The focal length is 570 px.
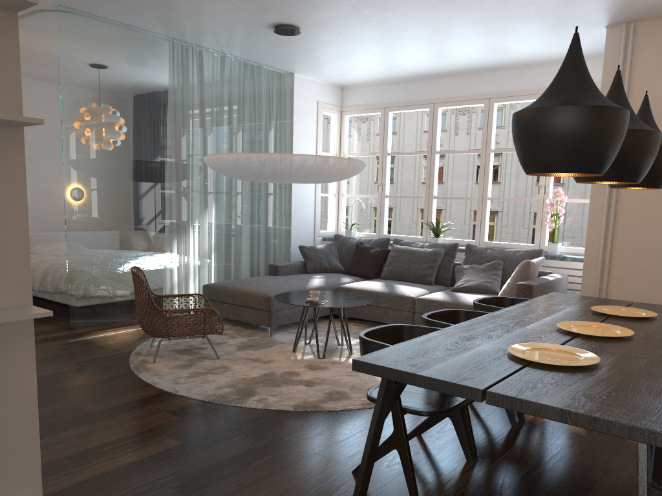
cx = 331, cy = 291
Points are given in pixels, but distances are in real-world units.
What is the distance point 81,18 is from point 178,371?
3.08 metres

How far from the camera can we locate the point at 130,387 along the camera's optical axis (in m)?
3.87

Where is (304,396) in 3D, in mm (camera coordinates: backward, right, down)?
(-3752, -172, 696)

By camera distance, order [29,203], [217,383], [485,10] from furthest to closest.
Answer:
[29,203] > [485,10] > [217,383]

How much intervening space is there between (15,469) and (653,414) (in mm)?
1687

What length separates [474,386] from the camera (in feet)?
6.35

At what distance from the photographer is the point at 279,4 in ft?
14.6

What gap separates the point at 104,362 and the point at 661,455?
148 inches

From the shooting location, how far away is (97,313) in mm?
5202

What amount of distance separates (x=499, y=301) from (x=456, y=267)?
2051mm

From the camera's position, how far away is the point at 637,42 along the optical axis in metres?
4.61

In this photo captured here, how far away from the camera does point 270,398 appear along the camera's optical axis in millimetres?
3706

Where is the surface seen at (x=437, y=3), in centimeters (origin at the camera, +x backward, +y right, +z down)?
(-432, 81, -218)

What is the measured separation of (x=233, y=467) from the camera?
2.75 metres

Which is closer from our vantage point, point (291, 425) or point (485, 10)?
point (291, 425)

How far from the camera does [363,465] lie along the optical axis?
2324 mm

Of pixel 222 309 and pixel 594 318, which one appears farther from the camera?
pixel 222 309

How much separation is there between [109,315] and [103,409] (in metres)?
2.02

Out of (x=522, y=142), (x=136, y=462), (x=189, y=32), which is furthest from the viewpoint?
(x=189, y=32)

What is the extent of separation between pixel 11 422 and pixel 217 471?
1.78 m

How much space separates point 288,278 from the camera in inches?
247

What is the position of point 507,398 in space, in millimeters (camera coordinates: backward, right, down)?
(-1856, 572, 350)

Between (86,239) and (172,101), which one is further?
(172,101)
